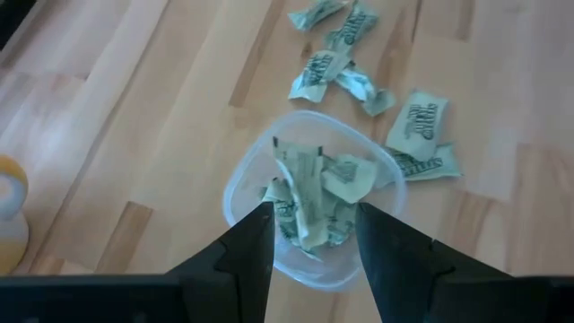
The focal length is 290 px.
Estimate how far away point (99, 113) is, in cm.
24.2
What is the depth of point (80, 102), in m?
0.246
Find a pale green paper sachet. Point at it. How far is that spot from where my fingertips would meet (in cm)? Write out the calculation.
Where the fingertips would meet: at (316, 214), depth: about 11.0 cm
Pale green paper sachet: at (378, 99), depth: about 21.6 cm
Forward = object depth - fingertip depth = 21.6 - 11.0 = 10.6 cm
Right of the fingertips: about 5.6 cm
Down from the fingertips: about -6.7 cm
Total distance = sqrt(forward^2 + right^2 + down^2) = sqrt(10.6^2 + 5.6^2 + (-6.7)^2) = 13.7 cm
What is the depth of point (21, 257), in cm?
20.8
